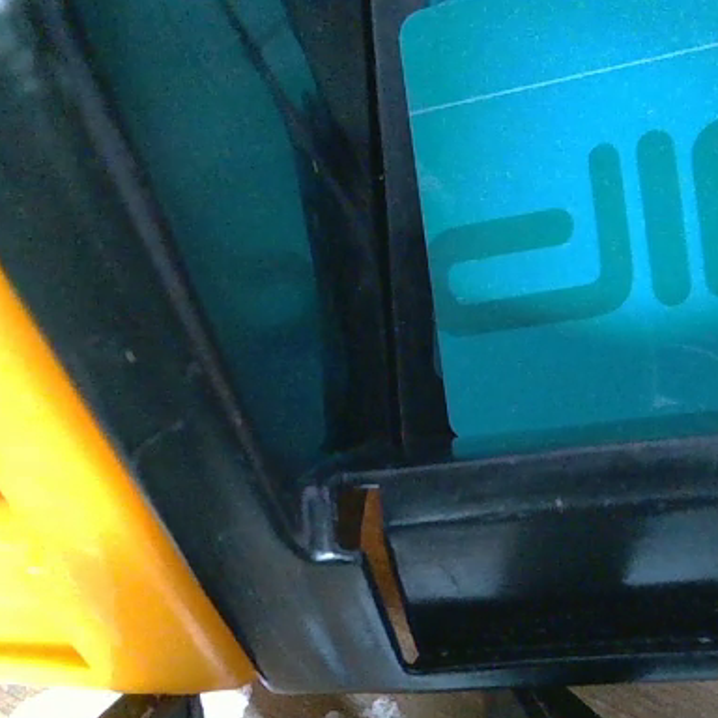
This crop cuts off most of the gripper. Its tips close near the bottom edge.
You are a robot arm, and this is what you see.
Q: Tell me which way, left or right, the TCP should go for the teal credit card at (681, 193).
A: The teal credit card at (681, 193)? right.
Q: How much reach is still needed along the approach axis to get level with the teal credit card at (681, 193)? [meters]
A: Looks like 0.018 m.
